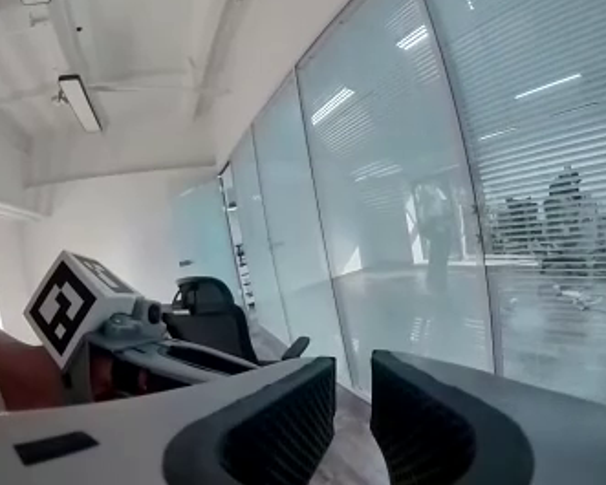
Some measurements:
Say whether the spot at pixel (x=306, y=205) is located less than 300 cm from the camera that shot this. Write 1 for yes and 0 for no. 1
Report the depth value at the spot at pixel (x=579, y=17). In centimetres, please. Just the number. 38.0
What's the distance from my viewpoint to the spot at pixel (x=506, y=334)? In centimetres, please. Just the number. 82.8
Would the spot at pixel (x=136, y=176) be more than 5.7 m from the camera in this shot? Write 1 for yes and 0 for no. 0
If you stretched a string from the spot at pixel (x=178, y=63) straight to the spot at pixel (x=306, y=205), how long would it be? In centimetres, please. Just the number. 275.6
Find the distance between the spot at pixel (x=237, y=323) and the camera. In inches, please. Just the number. 46.1
